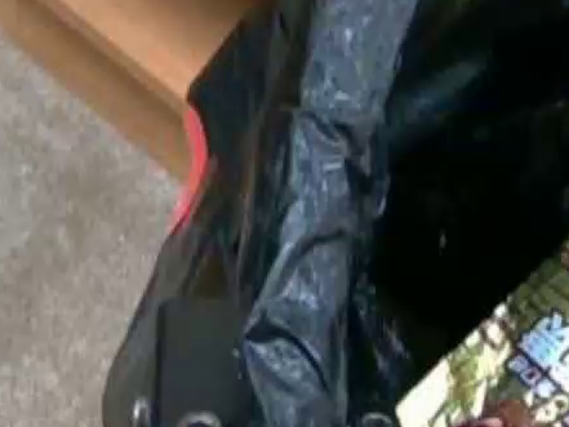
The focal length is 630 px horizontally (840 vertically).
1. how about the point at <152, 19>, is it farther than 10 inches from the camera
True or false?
true
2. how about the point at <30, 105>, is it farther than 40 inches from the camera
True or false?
false
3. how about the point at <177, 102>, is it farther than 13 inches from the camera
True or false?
true
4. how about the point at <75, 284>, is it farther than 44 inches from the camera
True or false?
false
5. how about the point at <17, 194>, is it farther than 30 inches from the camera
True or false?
false
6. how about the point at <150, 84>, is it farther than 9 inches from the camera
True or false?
true
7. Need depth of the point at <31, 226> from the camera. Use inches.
18.6 inches
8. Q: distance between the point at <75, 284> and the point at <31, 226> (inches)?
2.0 inches
